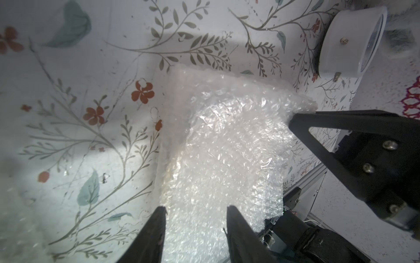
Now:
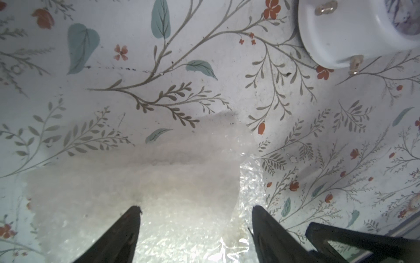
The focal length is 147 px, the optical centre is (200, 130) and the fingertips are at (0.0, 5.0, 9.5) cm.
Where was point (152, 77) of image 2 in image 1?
[261, 28]
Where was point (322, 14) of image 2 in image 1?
[341, 43]
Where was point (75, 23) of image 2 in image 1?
out of view
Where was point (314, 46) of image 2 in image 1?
[325, 59]
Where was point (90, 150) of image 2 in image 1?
[205, 62]
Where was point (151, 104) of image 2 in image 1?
[253, 48]
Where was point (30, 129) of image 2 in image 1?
[174, 13]
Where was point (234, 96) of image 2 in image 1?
[285, 69]
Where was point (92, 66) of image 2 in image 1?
out of view
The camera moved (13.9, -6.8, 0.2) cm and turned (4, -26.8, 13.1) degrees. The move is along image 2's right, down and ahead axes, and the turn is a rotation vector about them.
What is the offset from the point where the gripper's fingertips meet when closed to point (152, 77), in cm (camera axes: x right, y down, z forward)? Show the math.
Same point in image 1: (261, 28)
Lens distortion: small
Without the rotation = (261, 28) rotated by (-4, 26.8, -13.1) degrees = (325, -11)
Disparity in x = 325 − 152 = 173 px
Pixels from centre = 325 − 200 = 125 px
Depth = (focal length × move right − pixels from centre × move ahead) / disparity = (147 × 13.9 − 125 × 0.2) / 173 = (2043.3 − 25) / 173 = 2018.3 / 173 = 11.7 cm
Right of the camera ≈ -3.8 cm
Down from the camera ≈ -4.0 cm
Offset = (right, down, depth) − fingertips = (-3.8, -4.0, 11.7) − (0.0, 5.0, 9.5) = (-3.8, -9.0, 2.2) cm
Between the fingers? no
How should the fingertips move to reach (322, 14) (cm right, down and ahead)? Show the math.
Same point in image 1: (341, 43)
Lens distortion: small
Without the rotation = (341, 43) rotated by (-4, 26.8, -13.1) degrees = (517, -84)
Disparity in x = 517 − 322 = 195 px
Pixels from centre = 517 − 200 = 317 px
Depth = (focal length × move right − pixels from centre × move ahead) / disparity = (147 × 13.9 − 317 × 0.2) / 195 = (2043.3 − 63.4) / 195 = 1979.9 / 195 = 10.2 cm
Right of the camera ≈ 8.6 cm
Down from the camera ≈ -7.6 cm
Offset = (right, down, depth) − fingertips = (8.6, -7.6, 10.2) − (0.0, 5.0, 9.5) = (8.6, -12.6, 0.7) cm
Between the fingers? no
